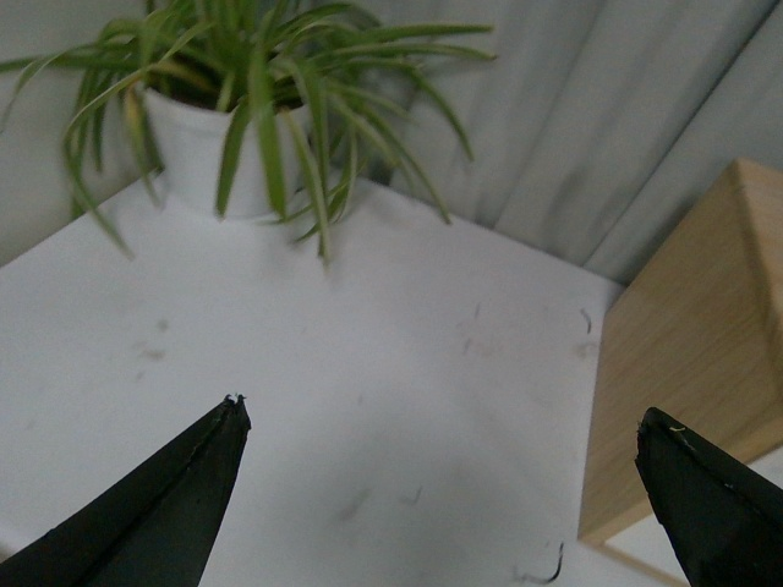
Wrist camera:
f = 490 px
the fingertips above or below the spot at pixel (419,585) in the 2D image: above
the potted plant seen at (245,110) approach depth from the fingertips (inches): 12.7
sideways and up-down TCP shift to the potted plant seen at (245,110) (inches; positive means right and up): [-4.8, 0.3]
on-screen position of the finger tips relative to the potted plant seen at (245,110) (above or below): below
